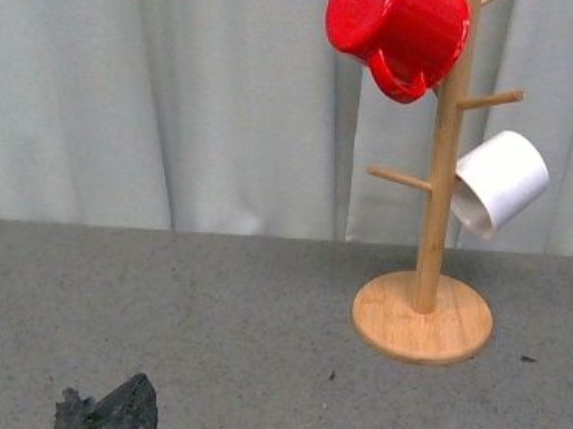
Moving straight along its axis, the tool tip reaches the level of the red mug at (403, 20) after 33 centimeters.
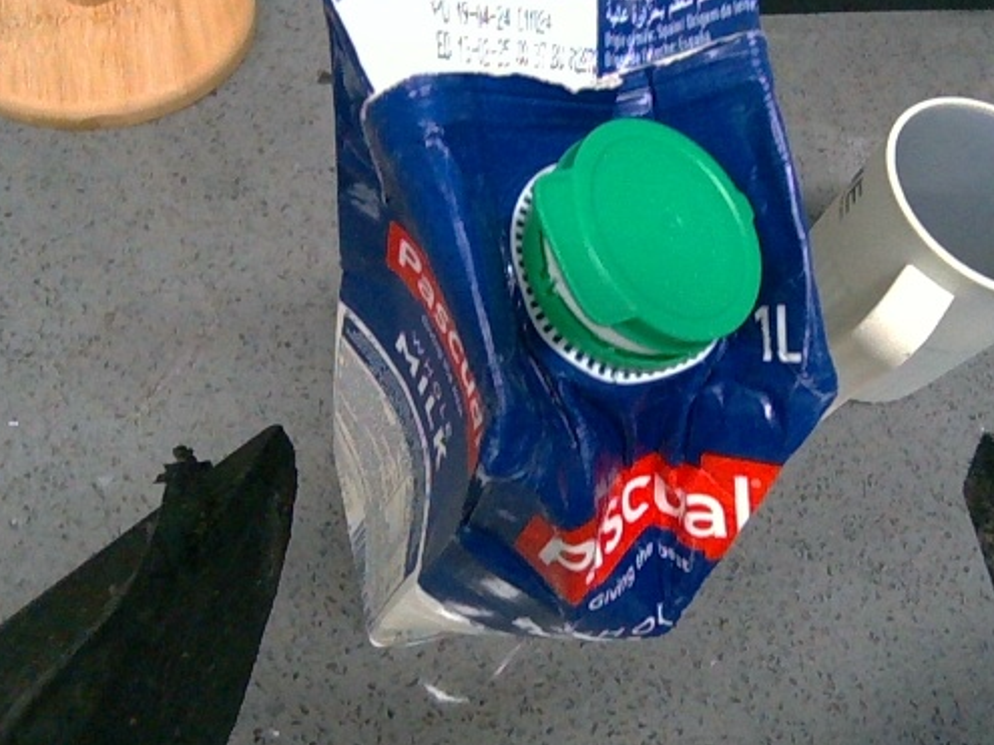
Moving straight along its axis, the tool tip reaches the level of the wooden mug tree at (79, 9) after 27 centimeters.
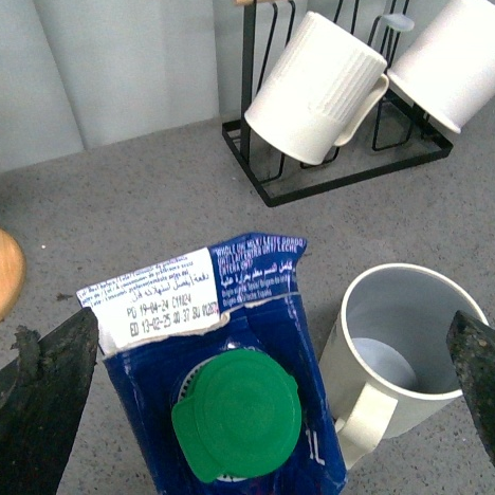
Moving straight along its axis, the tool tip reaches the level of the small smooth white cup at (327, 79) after 26 centimeters.
